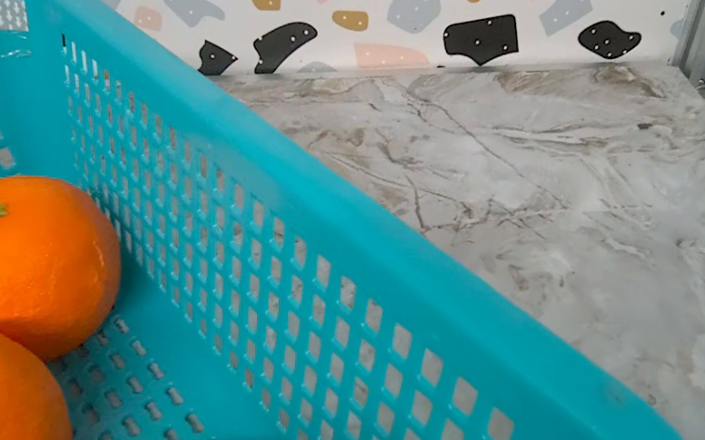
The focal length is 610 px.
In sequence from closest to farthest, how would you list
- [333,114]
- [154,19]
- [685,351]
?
[685,351] < [333,114] < [154,19]

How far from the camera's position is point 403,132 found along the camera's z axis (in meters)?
0.378

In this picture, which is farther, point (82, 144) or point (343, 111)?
point (343, 111)

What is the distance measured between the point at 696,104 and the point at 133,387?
37.1 cm

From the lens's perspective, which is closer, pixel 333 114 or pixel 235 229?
pixel 235 229

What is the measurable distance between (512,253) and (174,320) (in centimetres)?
16.1

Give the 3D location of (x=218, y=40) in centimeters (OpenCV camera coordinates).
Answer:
(-9.5, -12.2, 44.9)

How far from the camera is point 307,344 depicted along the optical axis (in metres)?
0.187

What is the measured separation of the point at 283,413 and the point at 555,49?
345 mm

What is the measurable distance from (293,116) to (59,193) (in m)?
0.173

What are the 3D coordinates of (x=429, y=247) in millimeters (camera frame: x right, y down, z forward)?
(19, 6, 149)

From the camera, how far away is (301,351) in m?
0.191

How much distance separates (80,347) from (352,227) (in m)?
0.158

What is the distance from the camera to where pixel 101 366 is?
0.828ft

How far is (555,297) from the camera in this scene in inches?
11.04

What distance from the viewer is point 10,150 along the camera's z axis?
0.297 metres

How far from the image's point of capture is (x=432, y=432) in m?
0.152

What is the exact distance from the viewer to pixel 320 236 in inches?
6.45

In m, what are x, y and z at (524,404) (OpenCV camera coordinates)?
(0.036, 0.036, 0.125)

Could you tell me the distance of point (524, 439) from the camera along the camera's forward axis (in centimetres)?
12.9

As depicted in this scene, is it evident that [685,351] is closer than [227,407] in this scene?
No

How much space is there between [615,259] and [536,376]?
0.649 feet

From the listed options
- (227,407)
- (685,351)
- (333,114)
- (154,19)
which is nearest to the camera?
(227,407)
